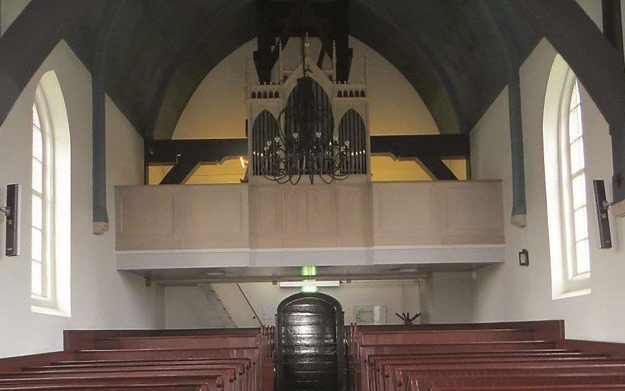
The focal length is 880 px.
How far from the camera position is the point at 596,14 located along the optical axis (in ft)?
33.4

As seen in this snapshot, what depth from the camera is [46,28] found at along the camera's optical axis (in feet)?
29.3

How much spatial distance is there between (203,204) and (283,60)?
535 centimetres

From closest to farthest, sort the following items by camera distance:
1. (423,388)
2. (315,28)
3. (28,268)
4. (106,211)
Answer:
1. (423,388)
2. (28,268)
3. (106,211)
4. (315,28)

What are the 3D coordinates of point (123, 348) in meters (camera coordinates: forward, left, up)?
(13.25, 2.86, -2.31)

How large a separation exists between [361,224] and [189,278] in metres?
4.72

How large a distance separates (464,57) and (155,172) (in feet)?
24.1

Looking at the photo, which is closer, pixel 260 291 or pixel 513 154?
pixel 513 154

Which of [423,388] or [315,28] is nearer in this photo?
[423,388]

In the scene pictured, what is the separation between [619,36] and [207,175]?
12143mm

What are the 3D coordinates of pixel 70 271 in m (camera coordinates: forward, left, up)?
(12.49, 3.44, -1.08)

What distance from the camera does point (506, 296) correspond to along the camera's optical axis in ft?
48.9

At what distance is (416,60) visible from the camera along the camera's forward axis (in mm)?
18201

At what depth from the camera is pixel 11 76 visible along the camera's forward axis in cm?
867

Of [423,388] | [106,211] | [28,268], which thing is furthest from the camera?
[106,211]

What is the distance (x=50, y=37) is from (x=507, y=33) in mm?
7344

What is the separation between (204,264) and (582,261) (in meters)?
6.20

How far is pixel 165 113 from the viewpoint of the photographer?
719 inches

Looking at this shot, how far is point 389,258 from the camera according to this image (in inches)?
584

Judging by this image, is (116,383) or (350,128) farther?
(350,128)

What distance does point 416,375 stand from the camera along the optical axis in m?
6.22

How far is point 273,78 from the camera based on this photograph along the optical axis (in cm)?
1936

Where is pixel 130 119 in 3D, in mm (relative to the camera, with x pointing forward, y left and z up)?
(16055, 3333, 1396)
